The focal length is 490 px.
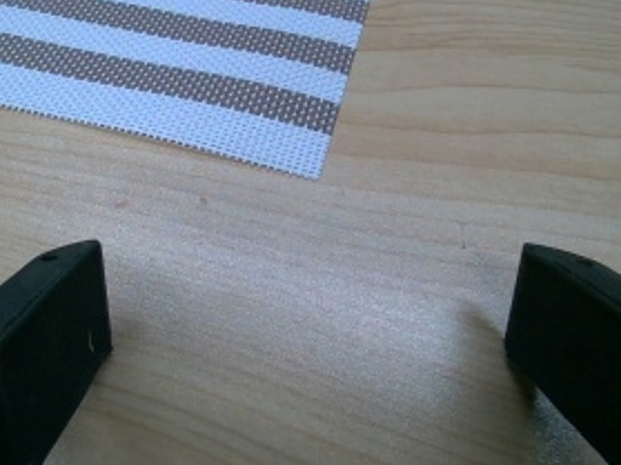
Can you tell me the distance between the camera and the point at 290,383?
0.098 meters

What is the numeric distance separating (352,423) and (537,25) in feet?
0.441

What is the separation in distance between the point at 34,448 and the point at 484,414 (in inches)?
3.19

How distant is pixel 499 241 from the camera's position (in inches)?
4.67

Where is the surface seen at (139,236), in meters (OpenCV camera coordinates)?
(-0.040, 0.001, 0.111)

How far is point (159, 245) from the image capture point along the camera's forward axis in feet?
0.361

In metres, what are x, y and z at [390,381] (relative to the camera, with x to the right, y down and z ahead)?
(0.016, 0.030, 0.101)

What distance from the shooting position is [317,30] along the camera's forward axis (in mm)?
148

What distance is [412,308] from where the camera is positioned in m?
0.109

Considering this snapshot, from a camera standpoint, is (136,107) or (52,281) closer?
(52,281)

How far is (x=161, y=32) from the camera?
14.3 centimetres

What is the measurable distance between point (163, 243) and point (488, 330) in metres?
0.075

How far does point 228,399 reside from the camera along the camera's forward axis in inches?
3.76

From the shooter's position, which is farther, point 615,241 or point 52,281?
point 615,241

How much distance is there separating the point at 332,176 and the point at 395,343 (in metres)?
0.044

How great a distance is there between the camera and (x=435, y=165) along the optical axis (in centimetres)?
12.8

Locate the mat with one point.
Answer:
(241,67)
